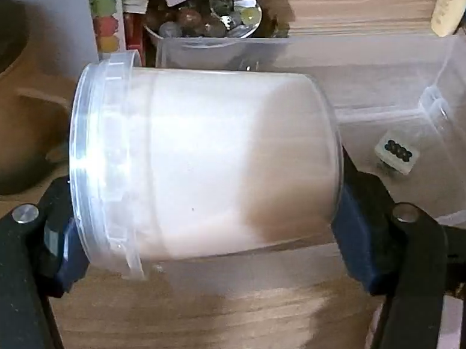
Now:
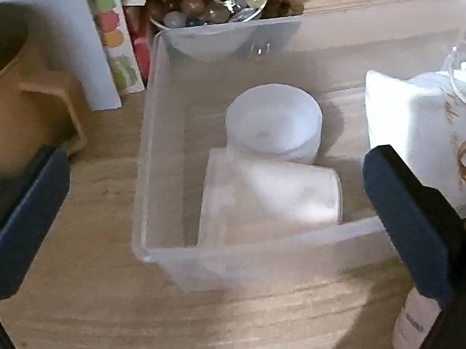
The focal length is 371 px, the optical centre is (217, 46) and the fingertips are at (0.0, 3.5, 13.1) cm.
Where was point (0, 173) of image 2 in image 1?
out of view
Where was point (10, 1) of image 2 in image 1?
out of view
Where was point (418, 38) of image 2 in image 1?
[397, 67]
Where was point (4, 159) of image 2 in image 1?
out of view
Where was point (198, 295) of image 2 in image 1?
[192, 307]
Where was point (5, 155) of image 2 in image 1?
out of view
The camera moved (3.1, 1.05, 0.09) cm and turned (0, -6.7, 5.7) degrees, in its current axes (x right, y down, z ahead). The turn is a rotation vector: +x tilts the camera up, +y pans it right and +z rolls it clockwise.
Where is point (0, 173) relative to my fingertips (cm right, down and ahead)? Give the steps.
In image 1: out of view, so can't triangulate
Estimated depth ≈ 21.4 cm
Right of the camera ≈ -15.0 cm
Down from the camera ≈ 8.8 cm
From the fingertips = (right, down, depth) - fingertips = (-15.0, 8.8, 21.4) - (0.0, 3.5, 13.1) = (-15.0, 5.3, 8.3) cm
Would the fingertips close on that exact spot? no
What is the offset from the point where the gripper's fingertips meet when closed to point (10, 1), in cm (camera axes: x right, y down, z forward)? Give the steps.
In image 1: out of view, so can't triangulate
Estimated depth ≈ 23.1 cm
Right of the camera ≈ -14.6 cm
Down from the camera ≈ -3.2 cm
From the fingertips = (right, down, depth) - fingertips = (-14.6, -3.2, 23.1) - (0.0, 3.5, 13.1) = (-14.6, -6.7, 10.0) cm
Would the fingertips close on that exact spot? no
